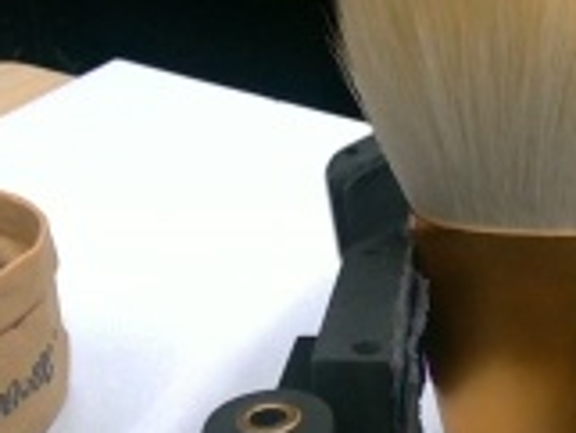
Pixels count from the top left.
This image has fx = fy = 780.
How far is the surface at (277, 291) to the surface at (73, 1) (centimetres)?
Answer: 93.1
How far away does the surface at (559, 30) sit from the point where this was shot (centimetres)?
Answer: 7.0
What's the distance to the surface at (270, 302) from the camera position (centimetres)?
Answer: 37.7
